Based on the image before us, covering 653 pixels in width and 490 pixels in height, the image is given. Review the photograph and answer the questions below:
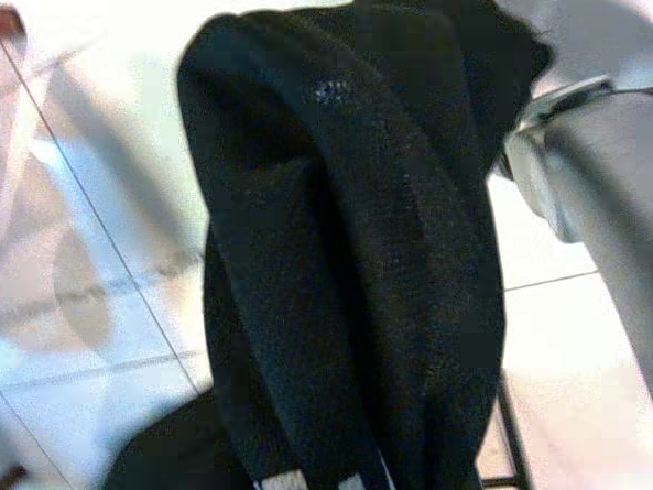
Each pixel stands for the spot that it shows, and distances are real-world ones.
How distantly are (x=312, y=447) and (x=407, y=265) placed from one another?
0.03 meters

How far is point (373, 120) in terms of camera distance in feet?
0.24

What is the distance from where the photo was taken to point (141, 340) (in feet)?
3.31

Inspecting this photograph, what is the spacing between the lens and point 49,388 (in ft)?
3.74

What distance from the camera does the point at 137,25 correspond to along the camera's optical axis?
687 mm

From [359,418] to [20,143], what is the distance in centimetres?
99.7

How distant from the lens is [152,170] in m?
0.82

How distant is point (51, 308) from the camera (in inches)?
39.90

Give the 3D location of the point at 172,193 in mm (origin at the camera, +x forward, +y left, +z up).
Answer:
(832, 287, 96)

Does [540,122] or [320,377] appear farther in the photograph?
[540,122]

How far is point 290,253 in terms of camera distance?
7.2 centimetres

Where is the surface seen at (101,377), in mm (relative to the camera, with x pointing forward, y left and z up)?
(1085, 547, -322)

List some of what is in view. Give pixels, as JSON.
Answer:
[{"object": "black garment", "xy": [352, 256]}]

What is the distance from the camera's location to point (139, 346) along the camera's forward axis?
1.02 metres

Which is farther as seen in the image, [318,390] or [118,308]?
[118,308]

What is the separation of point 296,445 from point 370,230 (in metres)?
0.04

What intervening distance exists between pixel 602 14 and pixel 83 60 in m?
0.76

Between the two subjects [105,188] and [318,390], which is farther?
[105,188]
